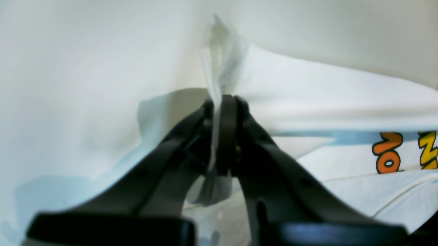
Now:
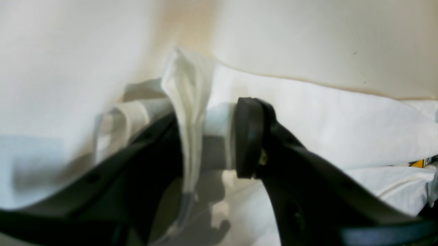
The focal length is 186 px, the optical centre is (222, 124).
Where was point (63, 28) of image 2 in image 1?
[136, 103]
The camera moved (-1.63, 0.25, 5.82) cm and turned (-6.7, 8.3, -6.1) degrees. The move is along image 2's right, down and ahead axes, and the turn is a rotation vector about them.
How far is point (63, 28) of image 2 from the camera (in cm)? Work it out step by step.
In image 1: (136, 103)
Lens distortion: small
Without the rotation = (136, 103) rotated by (6.7, -8.3, 6.1) degrees = (102, 66)
Shift in x = 102 - 63 = 39 px
Pixels from centre = 102 - 222 = -120 px
Depth = (focal length · move right - pixels from centre · move ahead) / shift = (186 · (-1.63) - (-120) · 5.82) / 39 = (-303.18 - (-698.4)) / 39 = 395.22 / 39 = 10.1 cm
